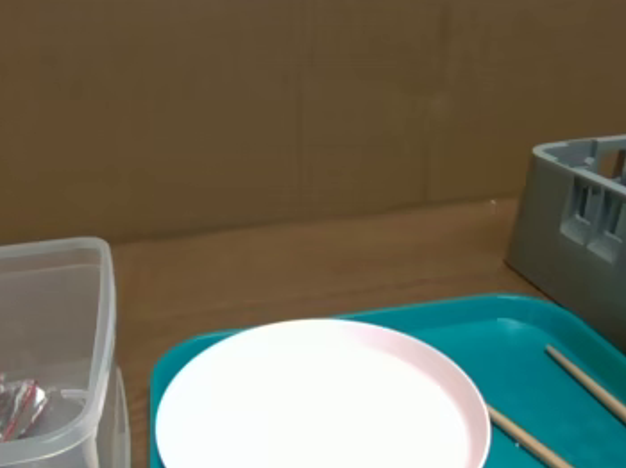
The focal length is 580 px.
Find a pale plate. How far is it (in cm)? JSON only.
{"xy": [322, 431], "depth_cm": 33.9}
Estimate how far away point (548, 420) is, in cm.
34.3
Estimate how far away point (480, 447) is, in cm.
30.4
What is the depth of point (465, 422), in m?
0.327
